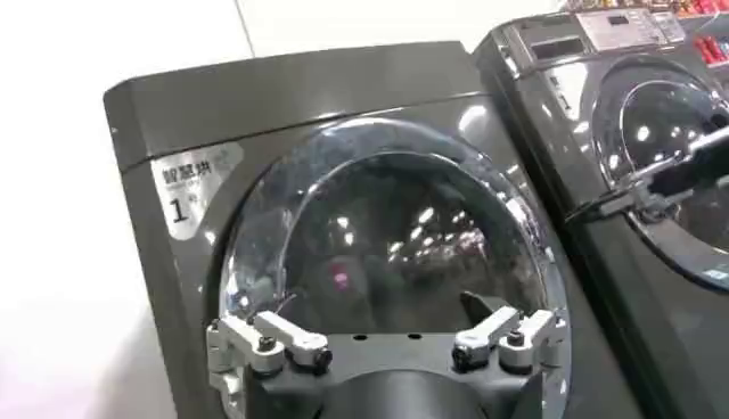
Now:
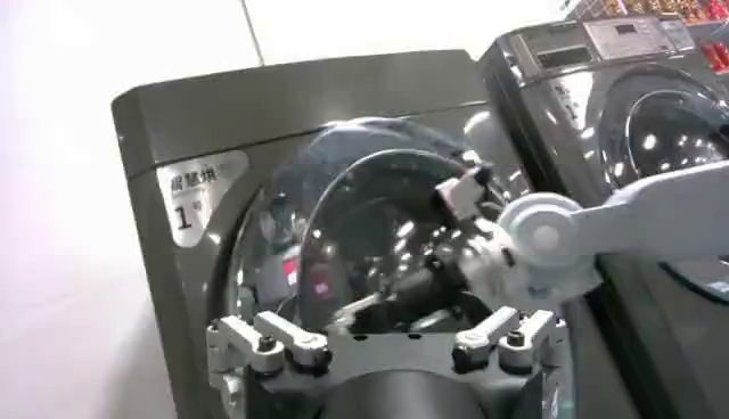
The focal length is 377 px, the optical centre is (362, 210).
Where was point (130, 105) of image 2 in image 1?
[122, 97]
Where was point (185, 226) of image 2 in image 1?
[180, 218]
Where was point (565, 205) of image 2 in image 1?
moved
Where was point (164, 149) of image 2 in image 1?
[158, 141]
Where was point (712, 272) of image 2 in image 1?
[707, 261]
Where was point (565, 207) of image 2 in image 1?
moved
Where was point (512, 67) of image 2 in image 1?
[506, 59]
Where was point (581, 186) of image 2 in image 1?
[577, 178]
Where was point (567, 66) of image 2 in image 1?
[561, 57]
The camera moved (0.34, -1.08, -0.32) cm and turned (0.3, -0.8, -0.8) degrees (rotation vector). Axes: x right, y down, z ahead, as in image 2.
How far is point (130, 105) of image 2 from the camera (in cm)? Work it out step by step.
Same point in image 1: (122, 97)
Lens distortion: small
Corrected for the turn = (122, 97) rotated by (-0.3, 0.8, 0.8) degrees = (131, 97)
Disparity in y = 97 - 105 = -8 px, too small to triangulate
Depth ~ 54.5 cm
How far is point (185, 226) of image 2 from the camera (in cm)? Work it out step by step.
Same point in image 1: (180, 218)
Lens distortion: small
Corrected for the turn = (180, 218) rotated by (-0.3, 0.8, 0.8) degrees = (186, 217)
Disparity in y = 217 - 226 = -9 px, too small to triangulate
Depth ~ 50.7 cm
